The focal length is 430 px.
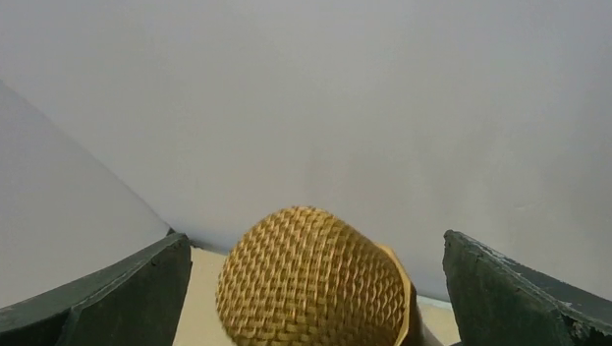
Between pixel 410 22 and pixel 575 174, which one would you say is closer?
pixel 410 22

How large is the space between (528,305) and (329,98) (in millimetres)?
258

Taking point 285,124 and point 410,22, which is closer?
point 410,22

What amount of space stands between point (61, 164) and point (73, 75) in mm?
196

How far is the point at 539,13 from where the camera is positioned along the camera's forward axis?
216mm

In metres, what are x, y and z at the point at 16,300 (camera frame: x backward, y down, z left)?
(-0.559, 0.167, 0.381)

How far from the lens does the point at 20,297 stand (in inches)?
22.18

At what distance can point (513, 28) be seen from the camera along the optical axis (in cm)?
22.9

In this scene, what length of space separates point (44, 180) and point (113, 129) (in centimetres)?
14.3

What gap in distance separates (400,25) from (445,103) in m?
0.068

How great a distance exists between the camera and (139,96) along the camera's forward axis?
0.440 m

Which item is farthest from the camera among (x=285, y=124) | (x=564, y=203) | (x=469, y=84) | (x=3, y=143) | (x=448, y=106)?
(x=3, y=143)

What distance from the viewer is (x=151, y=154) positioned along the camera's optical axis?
0.546 m

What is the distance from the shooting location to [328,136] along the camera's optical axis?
37.0 cm

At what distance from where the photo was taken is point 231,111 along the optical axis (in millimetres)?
396

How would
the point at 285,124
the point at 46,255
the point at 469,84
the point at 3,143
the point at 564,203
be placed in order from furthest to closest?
the point at 46,255 → the point at 3,143 → the point at 285,124 → the point at 564,203 → the point at 469,84

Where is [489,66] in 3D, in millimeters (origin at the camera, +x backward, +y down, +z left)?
(-254, -64, -110)

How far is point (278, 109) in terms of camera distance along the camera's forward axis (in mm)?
367

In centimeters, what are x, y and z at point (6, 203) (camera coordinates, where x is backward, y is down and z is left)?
(-54.2, 3.9, 37.8)

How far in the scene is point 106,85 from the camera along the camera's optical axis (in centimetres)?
44.5

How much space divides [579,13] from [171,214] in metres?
0.640

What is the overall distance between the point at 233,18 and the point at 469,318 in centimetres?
25.3

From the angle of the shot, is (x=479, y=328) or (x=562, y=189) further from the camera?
(x=562, y=189)
